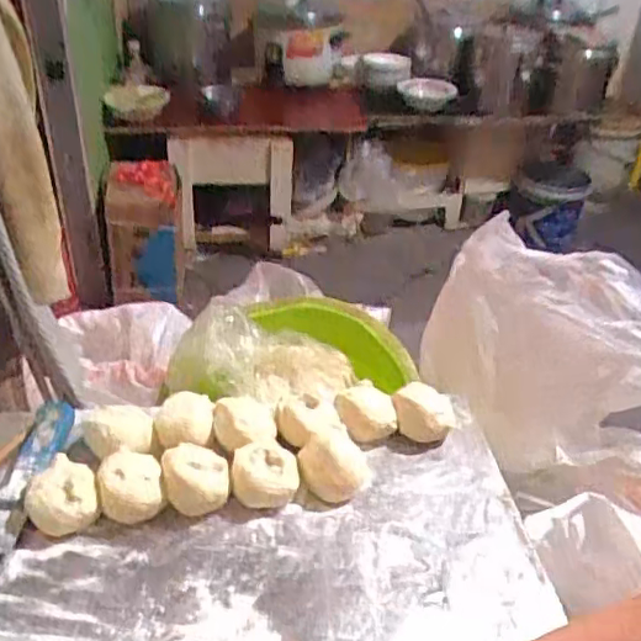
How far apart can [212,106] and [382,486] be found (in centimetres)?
169.3

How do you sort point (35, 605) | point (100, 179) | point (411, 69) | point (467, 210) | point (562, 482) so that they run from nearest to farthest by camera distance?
point (35, 605)
point (562, 482)
point (100, 179)
point (411, 69)
point (467, 210)

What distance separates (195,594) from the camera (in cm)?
47.9

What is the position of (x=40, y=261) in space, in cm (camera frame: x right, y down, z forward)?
(-35.4, -7.4, 86.5)

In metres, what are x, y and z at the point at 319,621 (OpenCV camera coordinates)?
(0.000, 0.206, 0.468)

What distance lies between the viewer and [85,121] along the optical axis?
1794mm

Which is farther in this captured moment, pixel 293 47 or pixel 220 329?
pixel 293 47

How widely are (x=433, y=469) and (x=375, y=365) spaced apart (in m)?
0.503

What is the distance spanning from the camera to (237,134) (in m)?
1.923

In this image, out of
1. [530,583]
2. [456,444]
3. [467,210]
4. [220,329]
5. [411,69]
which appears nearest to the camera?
[530,583]

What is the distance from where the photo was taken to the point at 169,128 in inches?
72.35

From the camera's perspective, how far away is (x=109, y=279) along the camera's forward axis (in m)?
1.871

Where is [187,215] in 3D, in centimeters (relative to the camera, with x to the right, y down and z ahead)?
(-40.3, -32.0, 208.2)

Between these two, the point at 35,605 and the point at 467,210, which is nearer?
the point at 35,605

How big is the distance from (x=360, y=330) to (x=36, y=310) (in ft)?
1.537

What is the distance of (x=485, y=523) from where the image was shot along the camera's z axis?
54.9cm

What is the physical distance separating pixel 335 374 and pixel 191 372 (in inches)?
9.14

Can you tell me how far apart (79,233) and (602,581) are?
1461 mm

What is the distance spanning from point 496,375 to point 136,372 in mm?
655

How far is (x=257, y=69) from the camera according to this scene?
7.343 ft

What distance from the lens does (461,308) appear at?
1090 mm

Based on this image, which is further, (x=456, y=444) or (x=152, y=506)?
(x=456, y=444)

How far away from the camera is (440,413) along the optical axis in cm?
60.2
